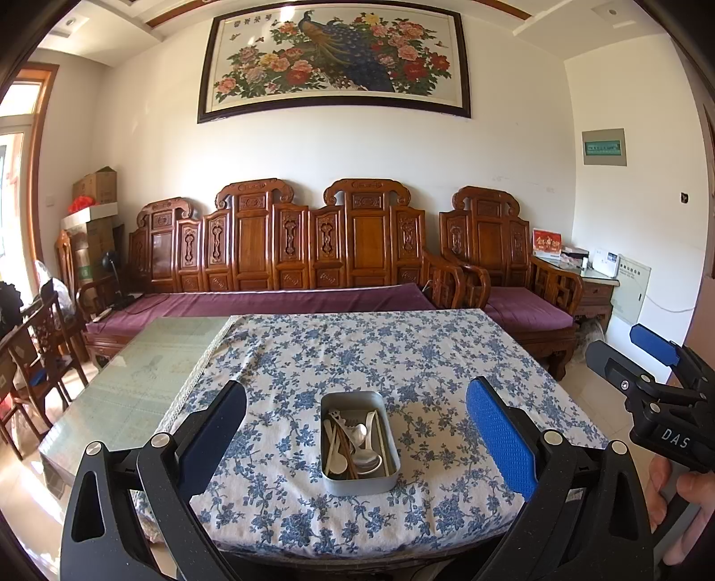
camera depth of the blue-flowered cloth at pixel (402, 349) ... 78.4 centimetres.
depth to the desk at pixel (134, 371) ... 60.5 centimetres.
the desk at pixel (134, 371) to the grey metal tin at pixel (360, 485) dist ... 72.2 centimetres.
